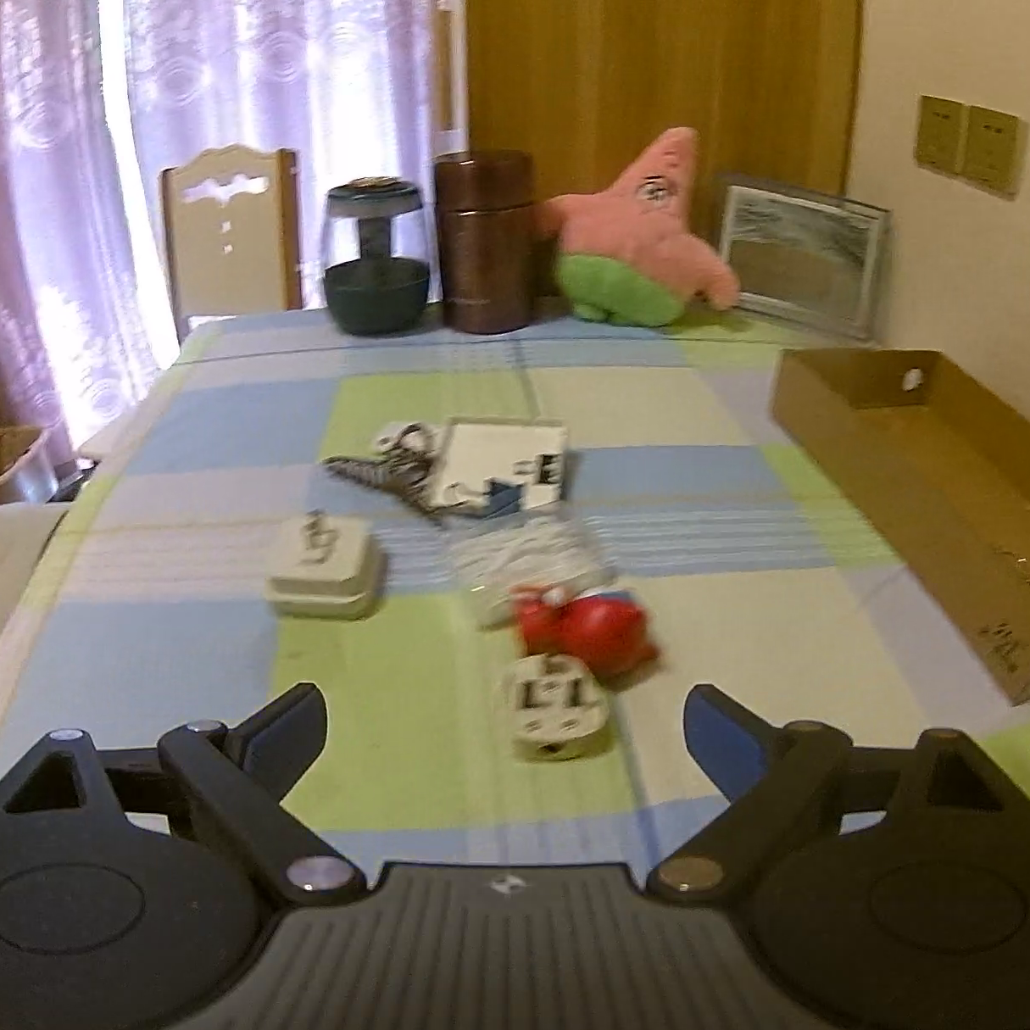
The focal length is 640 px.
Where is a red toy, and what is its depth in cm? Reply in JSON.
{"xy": [601, 629], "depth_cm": 29.4}
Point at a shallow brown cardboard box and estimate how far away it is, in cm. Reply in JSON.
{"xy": [936, 460], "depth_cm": 46.9}
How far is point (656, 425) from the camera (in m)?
0.51
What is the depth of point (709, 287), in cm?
63.3
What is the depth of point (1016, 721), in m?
0.27
